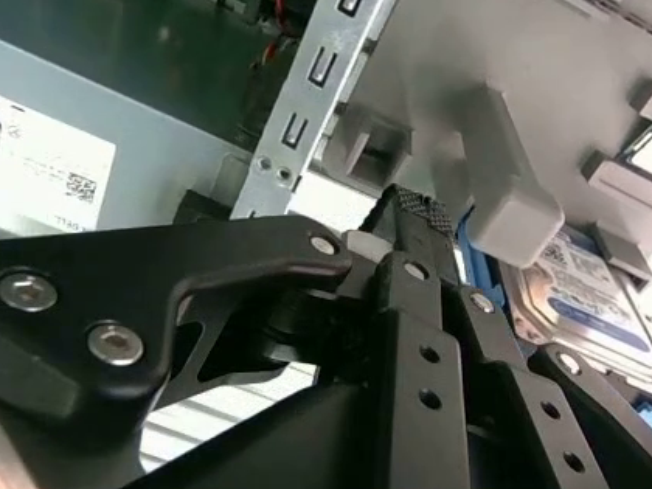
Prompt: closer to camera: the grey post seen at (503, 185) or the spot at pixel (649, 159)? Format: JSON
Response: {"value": "grey post seen at (503, 185)"}

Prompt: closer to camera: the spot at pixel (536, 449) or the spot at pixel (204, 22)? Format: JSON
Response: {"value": "spot at pixel (536, 449)"}

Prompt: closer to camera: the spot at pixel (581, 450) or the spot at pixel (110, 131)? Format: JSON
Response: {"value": "spot at pixel (581, 450)"}

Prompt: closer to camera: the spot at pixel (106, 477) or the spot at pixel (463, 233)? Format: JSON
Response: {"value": "spot at pixel (106, 477)"}

